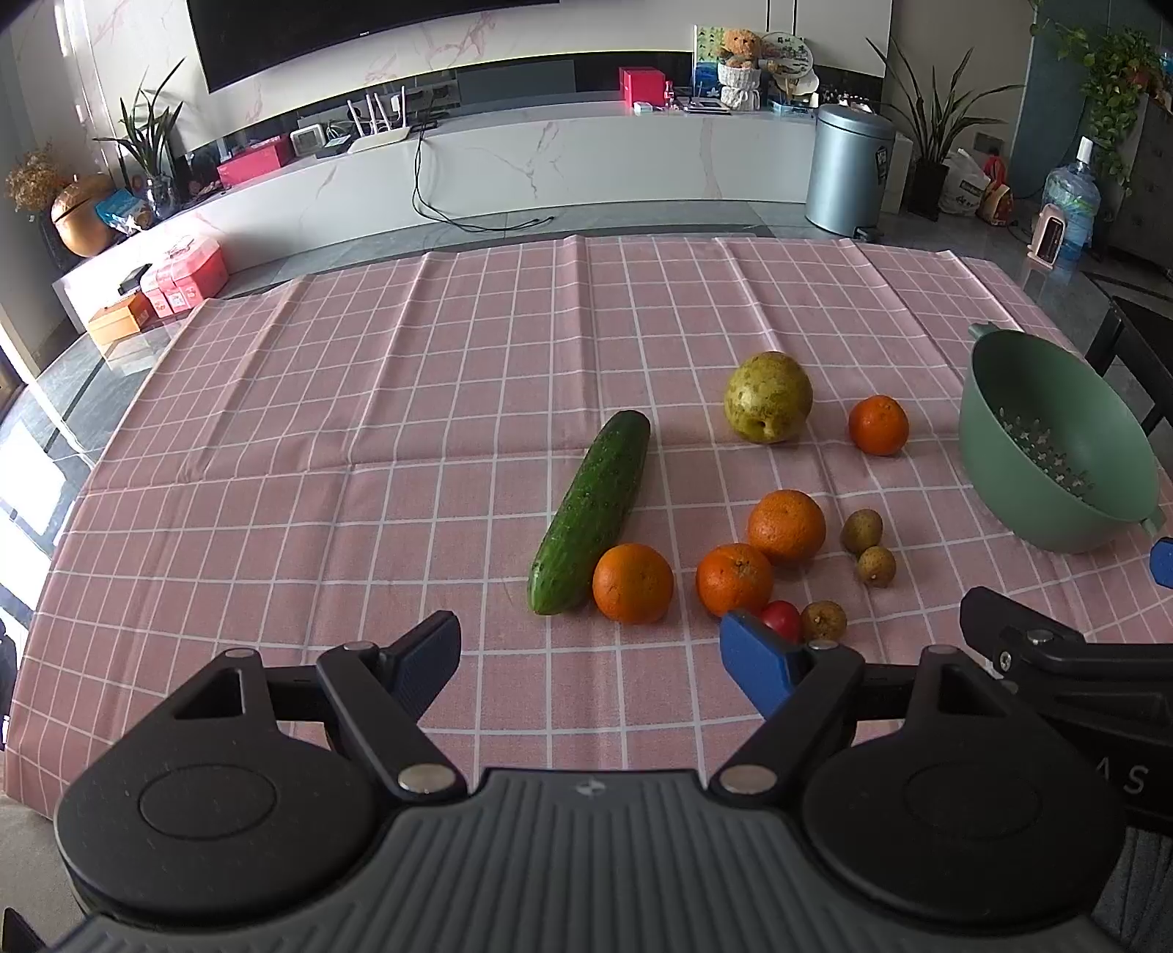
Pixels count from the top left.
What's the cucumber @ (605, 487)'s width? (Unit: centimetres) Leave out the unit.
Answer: 3.8
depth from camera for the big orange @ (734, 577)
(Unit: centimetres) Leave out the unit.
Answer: 28.2
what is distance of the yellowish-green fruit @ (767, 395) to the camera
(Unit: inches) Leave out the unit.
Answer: 13.4
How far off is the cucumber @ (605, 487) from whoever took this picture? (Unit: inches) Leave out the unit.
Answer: 12.8
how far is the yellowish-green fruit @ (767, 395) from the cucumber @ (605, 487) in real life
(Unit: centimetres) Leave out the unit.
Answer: 12.4
